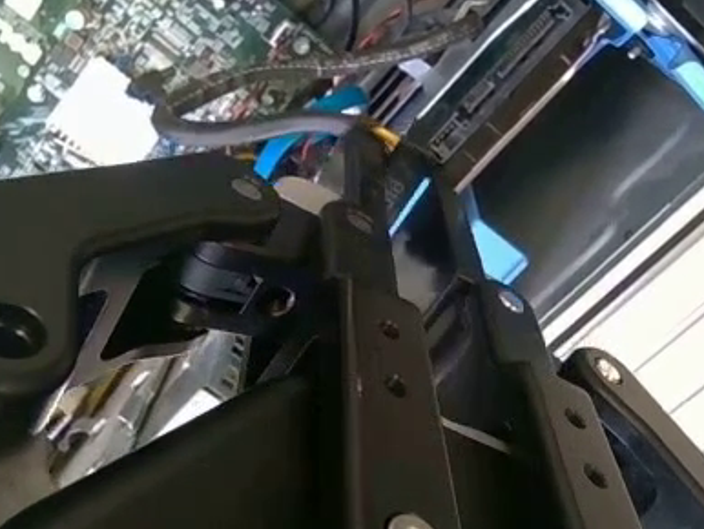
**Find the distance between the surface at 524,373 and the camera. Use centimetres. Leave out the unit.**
10.3

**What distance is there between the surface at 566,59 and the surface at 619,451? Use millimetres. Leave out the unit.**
122

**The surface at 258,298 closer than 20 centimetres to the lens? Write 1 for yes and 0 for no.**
1

